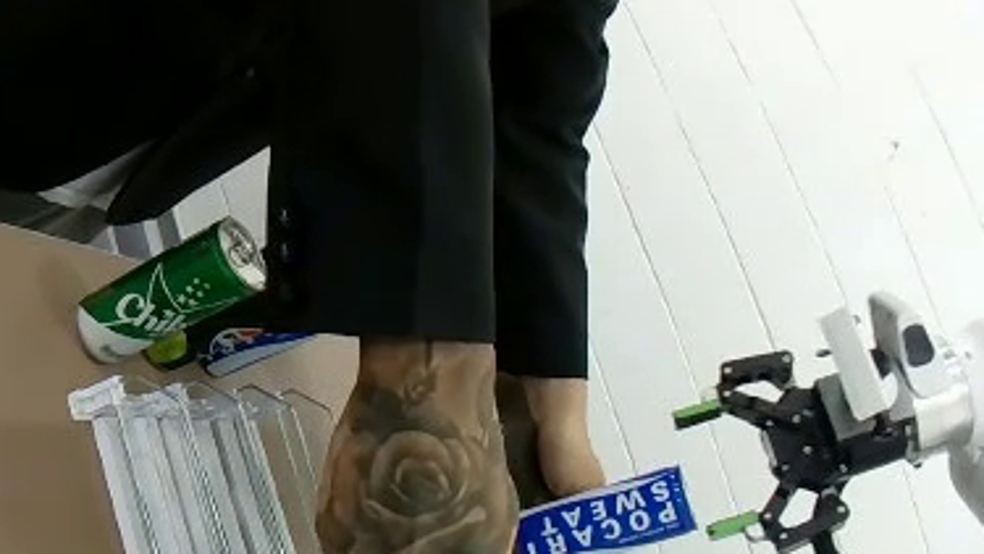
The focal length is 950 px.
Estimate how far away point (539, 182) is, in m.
0.80
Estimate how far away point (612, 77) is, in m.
2.12
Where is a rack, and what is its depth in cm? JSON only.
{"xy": [211, 468], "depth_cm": 70.7}
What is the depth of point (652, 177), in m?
2.07
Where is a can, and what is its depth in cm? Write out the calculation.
Pixel: (216, 269)
Edges: (152, 261), (187, 325)
Size in pixels = √((187 - 152)² + (325 - 261)²) = 73 px
Actual size ≈ 4.7 cm
Distance from the camera = focal length · actual size / size in pixels = 950 · 4.7 / 73 = 61.2 cm
